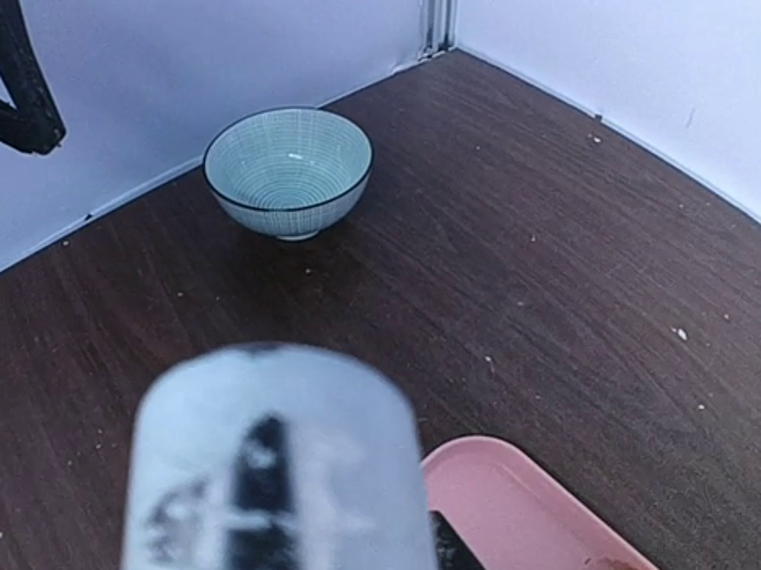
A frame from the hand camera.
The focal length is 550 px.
Input: camera-relative depth of the blue bowl located at (x=285, y=171) versus the pink tray located at (x=535, y=538): closer or farther?
Output: farther
Input: So, is the blue bowl located at (x=285, y=171) more than 13 millimetres away from the straight line the gripper's pointing along? Yes or no?
Output: yes
Input: Please indicate whether the robot's gripper is to the left or right of the pink tray located at (x=535, y=538) in the image.
Output: left
Input: Gripper should approach the pink tray located at (x=535, y=538). Up or down in the image?
Output: down
